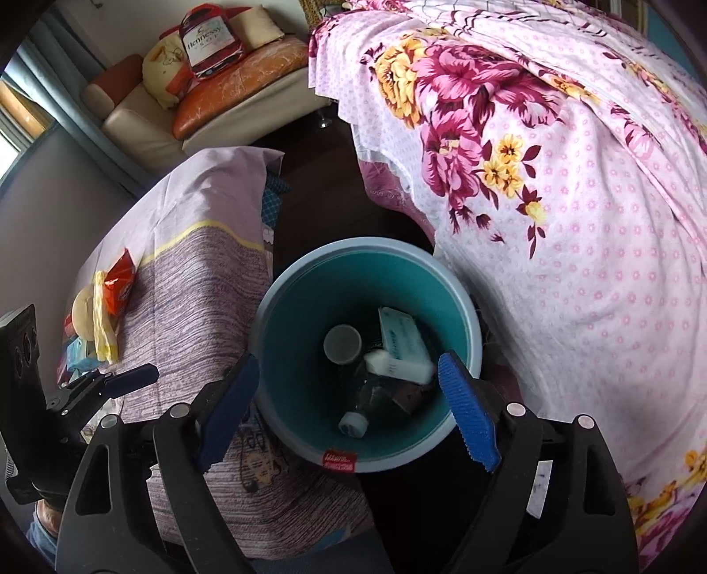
For the white cup, is its width over 28 millimeters?
Answer:
yep
Which one's further back, the sofa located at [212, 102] or the orange snack bag?
Answer:
the sofa
Give me the direct distance from the white medicine box located at [402, 349] to the dark plastic bottle located at [371, 393].
Answer:
approx. 69 millimeters
What depth would a depth sensor at the camera report for the purple striped cloth?
Answer:
approx. 268 millimeters
